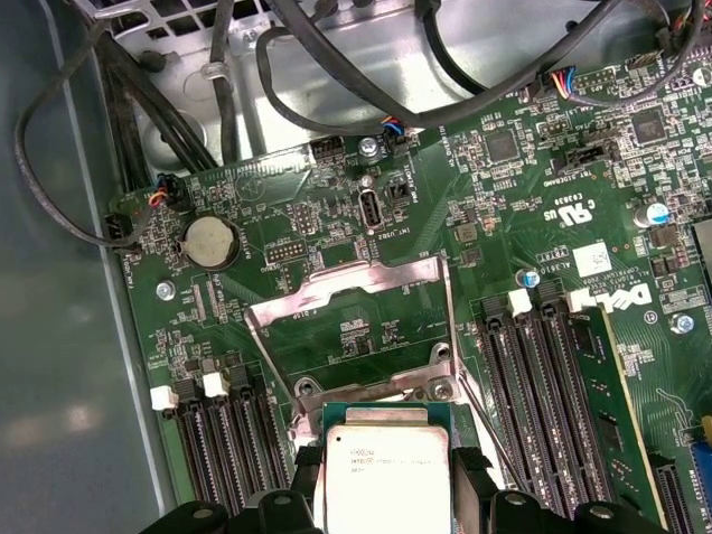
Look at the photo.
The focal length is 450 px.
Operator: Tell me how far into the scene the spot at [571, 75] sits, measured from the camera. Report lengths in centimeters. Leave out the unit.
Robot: 17
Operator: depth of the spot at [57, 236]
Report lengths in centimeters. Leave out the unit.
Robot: 15
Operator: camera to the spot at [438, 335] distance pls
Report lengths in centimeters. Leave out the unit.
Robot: 17
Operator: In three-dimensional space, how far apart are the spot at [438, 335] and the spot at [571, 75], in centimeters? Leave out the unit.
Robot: 11
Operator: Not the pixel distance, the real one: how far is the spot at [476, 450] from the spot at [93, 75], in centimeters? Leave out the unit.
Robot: 22
